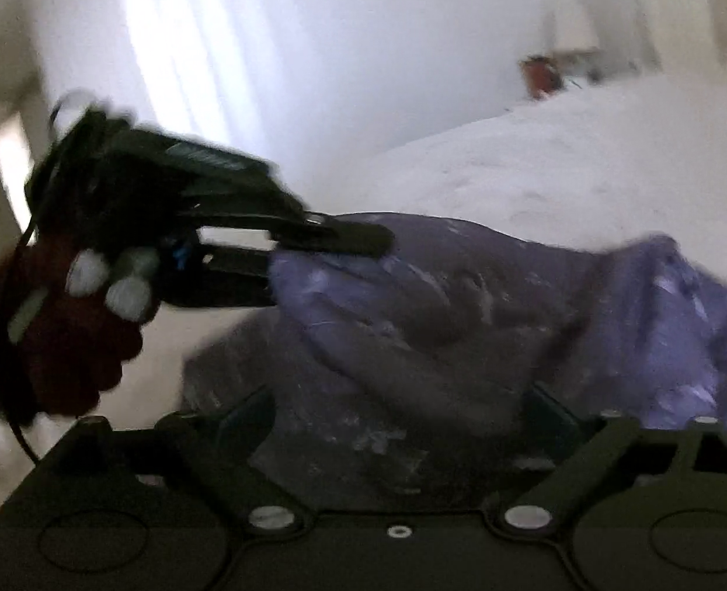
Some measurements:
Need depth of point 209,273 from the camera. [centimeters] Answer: 22.2 cm
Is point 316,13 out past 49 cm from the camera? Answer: yes
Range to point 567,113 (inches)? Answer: 28.5 in
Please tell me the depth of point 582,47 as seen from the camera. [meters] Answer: 1.241 m
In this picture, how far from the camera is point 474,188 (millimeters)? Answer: 481 mm
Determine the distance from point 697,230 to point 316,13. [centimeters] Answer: 134.2 cm
